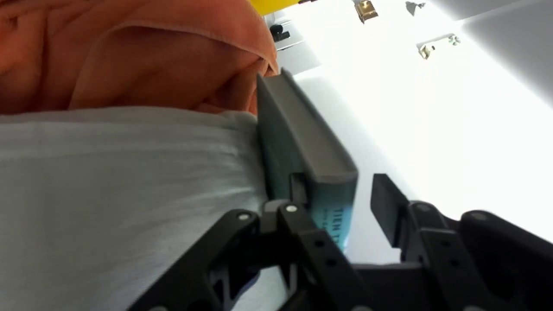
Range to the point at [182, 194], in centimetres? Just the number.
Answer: 17.9
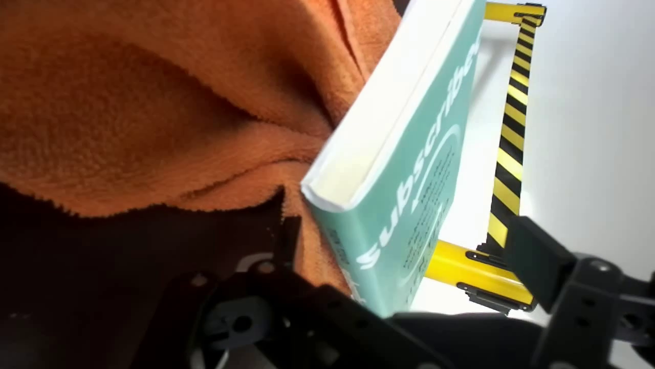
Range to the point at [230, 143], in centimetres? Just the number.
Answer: 13.6
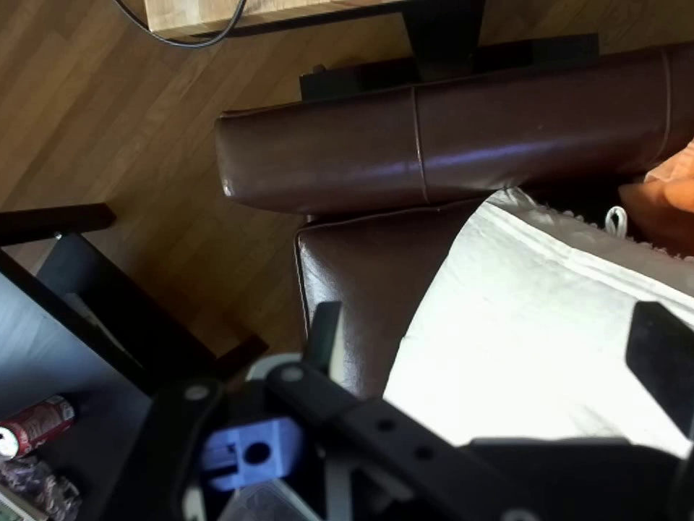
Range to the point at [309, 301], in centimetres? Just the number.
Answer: 86.2
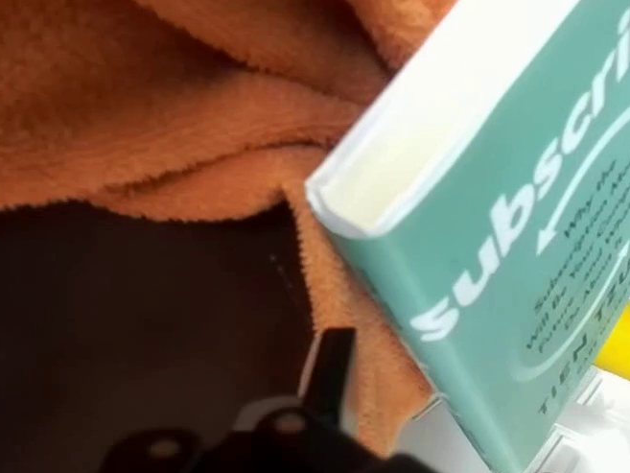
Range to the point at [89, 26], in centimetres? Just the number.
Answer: 14.1
